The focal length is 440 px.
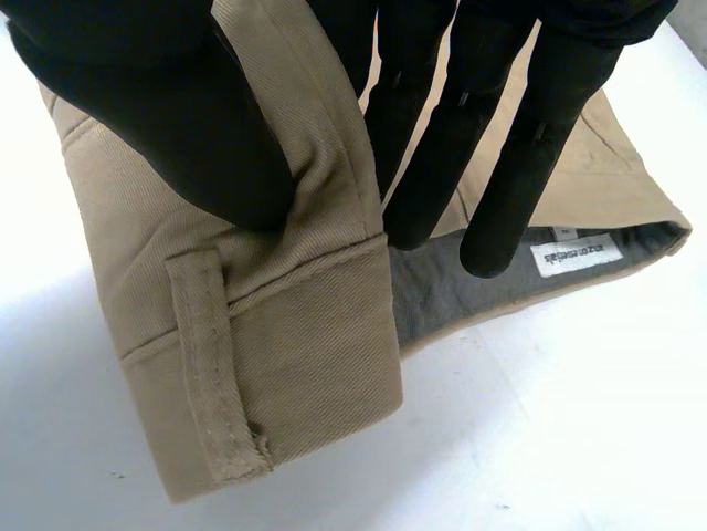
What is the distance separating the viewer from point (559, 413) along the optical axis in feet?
0.663

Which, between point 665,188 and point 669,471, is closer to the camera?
point 669,471

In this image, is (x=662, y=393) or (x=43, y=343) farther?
(x=662, y=393)

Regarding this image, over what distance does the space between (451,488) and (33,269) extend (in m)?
0.183

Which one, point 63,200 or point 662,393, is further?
point 662,393

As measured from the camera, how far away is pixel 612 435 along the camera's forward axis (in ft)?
0.683

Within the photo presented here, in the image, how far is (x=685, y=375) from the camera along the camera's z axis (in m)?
0.238

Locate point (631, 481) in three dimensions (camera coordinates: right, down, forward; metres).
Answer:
(0.134, 0.104, 0.204)

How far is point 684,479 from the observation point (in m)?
0.214

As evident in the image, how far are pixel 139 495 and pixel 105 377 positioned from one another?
0.137 feet

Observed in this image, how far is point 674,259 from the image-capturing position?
26.9 cm

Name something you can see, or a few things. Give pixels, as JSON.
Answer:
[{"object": "tan pants", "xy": [276, 331]}, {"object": "small white tag", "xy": [574, 256]}]

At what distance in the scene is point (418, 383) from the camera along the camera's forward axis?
0.617 ft

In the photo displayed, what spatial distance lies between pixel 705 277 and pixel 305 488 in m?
0.278

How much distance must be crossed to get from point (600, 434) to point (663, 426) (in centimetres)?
4.2

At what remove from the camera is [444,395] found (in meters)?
0.190

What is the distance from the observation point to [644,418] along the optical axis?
217 millimetres

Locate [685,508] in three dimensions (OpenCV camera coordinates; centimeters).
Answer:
(16.2, 11.9, 20.9)
